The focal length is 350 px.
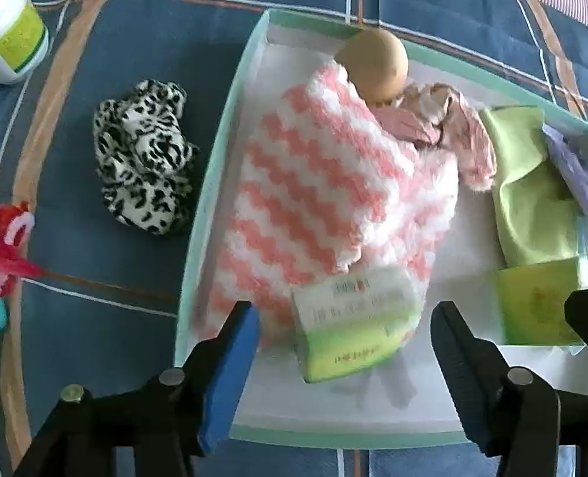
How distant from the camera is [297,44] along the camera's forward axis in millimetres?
206

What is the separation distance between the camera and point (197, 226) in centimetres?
15.7

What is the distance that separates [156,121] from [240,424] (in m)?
0.158

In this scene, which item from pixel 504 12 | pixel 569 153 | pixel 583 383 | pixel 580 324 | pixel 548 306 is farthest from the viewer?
pixel 504 12

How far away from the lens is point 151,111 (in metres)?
0.163

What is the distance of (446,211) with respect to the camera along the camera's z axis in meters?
0.175

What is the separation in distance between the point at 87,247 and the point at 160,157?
0.240ft

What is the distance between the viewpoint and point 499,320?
0.190 meters

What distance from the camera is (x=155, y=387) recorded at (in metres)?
0.077

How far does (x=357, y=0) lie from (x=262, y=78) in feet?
0.363

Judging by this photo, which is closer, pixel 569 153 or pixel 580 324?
pixel 580 324

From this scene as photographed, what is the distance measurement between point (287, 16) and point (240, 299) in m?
0.164

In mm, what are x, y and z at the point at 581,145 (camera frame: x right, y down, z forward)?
(245, -78, 221)

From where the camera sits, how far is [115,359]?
0.547 feet

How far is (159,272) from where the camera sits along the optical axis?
0.179 m

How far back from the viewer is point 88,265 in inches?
6.84

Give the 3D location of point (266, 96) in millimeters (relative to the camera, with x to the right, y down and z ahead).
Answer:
(-18, -85, 200)

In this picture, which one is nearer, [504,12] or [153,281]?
[153,281]

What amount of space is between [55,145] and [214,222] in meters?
0.123

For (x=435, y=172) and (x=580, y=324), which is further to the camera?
(x=435, y=172)

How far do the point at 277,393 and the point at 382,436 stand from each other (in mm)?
62

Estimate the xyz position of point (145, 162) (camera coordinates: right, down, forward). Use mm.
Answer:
(-67, -33, 147)

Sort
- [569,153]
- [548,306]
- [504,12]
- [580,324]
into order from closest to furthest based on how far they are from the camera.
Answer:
[580,324] → [548,306] → [569,153] → [504,12]
